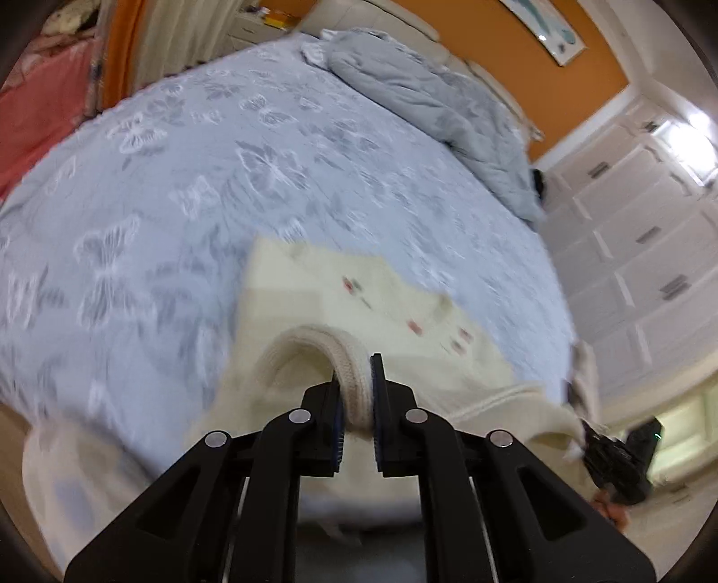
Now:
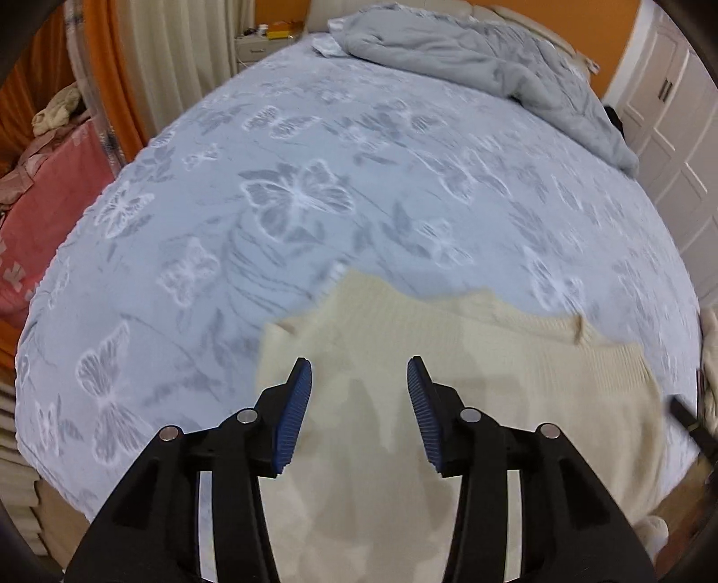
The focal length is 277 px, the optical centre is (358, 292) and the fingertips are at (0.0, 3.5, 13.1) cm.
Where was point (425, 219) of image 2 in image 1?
[351, 209]
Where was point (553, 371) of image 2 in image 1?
[420, 318]
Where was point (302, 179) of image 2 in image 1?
[279, 160]
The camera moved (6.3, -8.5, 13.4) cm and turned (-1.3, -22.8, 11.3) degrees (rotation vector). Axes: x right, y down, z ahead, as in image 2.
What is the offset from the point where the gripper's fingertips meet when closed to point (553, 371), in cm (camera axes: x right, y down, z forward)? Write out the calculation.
In image 1: (420, 318)
Lens distortion: too large to triangulate
Depth ≈ 22.1 cm
Right of the camera ≈ 19.9 cm
Down from the camera ≈ 8.1 cm
Offset = (right, down, depth) - fingertips = (19.9, 8.1, 22.1) - (0.0, 3.5, 13.1) = (19.9, 4.6, 9.0) cm
Between the fingers? no
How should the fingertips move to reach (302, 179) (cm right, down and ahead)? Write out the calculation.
In image 1: (279, 160)
Lens distortion: too large to triangulate
Depth ≈ 31.9 cm
Right of the camera ≈ -6.9 cm
Down from the camera ≈ -14.0 cm
Offset = (right, down, depth) - fingertips = (-6.9, -14.0, 31.9) - (0.0, 3.5, 13.1) = (-6.9, -17.5, 18.8) cm
Between the fingers? no
